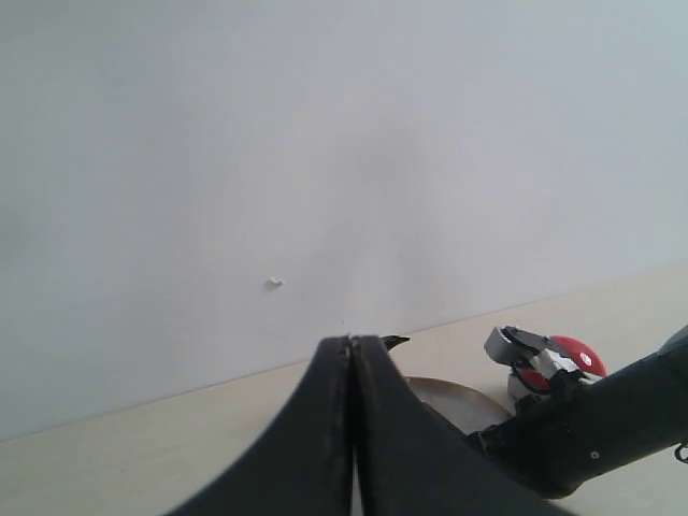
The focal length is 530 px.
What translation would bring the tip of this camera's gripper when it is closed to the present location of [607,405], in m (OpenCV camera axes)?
(0.181, 0.086, 0.247)

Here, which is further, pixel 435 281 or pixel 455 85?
pixel 435 281

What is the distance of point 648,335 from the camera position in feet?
2.345

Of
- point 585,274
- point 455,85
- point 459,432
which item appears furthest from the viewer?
point 585,274

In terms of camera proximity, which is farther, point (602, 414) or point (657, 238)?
point (657, 238)

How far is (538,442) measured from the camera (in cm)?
39.9

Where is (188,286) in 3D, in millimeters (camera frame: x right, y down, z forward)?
(-186, 63, 642)

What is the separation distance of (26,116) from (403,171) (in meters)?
0.426

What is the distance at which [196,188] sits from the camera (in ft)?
1.999

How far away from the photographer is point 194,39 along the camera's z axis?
0.561 meters

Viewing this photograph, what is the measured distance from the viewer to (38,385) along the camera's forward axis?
619mm

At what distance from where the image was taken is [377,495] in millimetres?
63

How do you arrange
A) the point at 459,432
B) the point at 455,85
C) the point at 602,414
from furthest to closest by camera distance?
the point at 455,85
the point at 459,432
the point at 602,414

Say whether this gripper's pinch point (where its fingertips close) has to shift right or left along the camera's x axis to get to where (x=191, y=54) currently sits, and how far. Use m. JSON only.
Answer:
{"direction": "left", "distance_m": 0.161}

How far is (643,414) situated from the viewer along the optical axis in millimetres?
349

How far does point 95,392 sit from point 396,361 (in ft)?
1.229

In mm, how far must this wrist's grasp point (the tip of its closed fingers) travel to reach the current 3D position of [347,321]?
618

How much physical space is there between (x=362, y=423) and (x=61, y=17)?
56.4 cm

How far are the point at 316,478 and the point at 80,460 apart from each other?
627 millimetres

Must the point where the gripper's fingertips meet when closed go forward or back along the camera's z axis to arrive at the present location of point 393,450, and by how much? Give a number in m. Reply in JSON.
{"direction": "back", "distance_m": 0.047}

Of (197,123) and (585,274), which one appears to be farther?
(585,274)

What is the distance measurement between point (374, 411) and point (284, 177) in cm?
56.8

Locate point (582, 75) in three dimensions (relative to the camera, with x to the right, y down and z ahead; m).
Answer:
(0.330, -0.218, 0.734)

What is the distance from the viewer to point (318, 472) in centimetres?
6.8

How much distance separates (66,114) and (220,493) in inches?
22.50

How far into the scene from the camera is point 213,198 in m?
0.619

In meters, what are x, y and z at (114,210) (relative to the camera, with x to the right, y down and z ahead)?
(-0.251, -0.027, 0.588)
